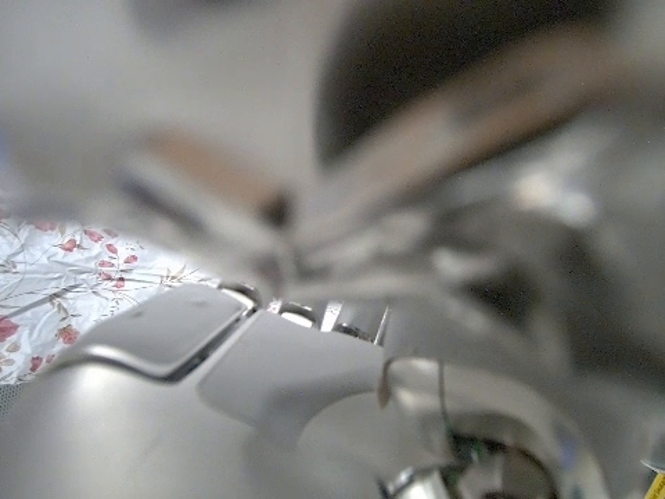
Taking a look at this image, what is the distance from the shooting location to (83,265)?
24.60 inches

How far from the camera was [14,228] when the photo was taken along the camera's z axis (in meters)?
0.547

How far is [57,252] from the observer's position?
23.41 inches

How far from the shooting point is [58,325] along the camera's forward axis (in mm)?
662

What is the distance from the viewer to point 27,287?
0.606 meters

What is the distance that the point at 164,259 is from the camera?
685mm

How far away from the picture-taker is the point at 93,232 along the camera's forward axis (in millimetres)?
603
